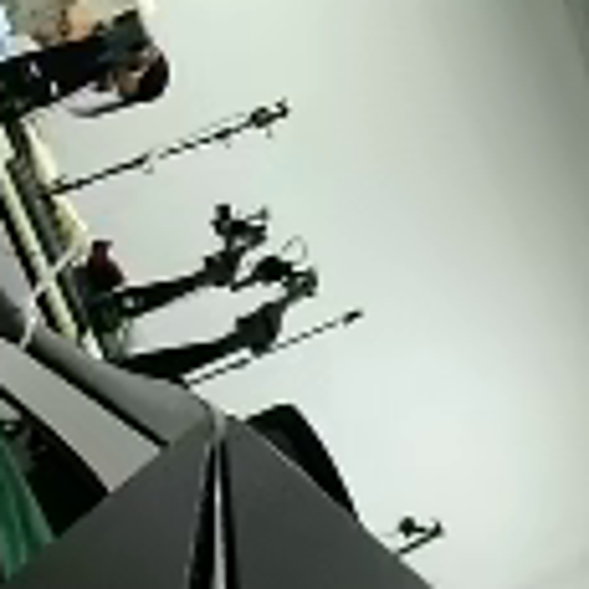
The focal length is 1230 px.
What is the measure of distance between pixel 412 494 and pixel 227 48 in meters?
1.96

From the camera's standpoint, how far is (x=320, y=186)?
4.75 meters

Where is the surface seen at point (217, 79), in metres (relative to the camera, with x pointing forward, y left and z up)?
(4.567, 0.286, 0.803)

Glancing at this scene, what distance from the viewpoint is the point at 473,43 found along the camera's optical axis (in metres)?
4.79

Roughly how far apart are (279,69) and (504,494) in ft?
6.62

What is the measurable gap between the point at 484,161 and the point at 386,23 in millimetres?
676

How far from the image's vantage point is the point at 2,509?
3.256 feet

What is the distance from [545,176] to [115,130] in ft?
5.67

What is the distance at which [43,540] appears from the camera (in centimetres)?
105.2

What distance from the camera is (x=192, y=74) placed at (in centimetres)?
453.9

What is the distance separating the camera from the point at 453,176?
487.7cm

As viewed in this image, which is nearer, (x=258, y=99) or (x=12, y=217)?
(x=12, y=217)

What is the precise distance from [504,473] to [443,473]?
273mm

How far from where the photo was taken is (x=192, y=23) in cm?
450.1

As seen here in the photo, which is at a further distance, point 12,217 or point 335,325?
point 335,325

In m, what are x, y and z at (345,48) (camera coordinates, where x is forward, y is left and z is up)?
(4.665, -0.193, 0.932)

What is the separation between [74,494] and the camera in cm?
178.9

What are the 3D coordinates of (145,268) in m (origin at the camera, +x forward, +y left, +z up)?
(4.655, 0.564, 0.097)

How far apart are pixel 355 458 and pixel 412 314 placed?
2.052 feet

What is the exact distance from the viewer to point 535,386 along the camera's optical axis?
5.16 m
